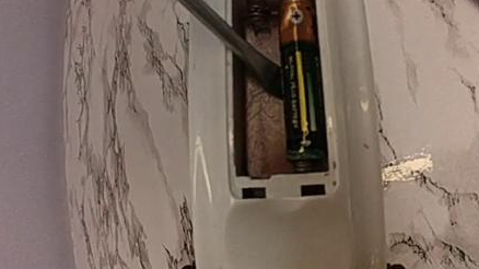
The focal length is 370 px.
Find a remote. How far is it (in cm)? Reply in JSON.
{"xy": [283, 249], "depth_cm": 7.9}
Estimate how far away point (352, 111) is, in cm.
8.6
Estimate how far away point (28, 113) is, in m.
0.491
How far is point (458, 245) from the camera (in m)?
0.144
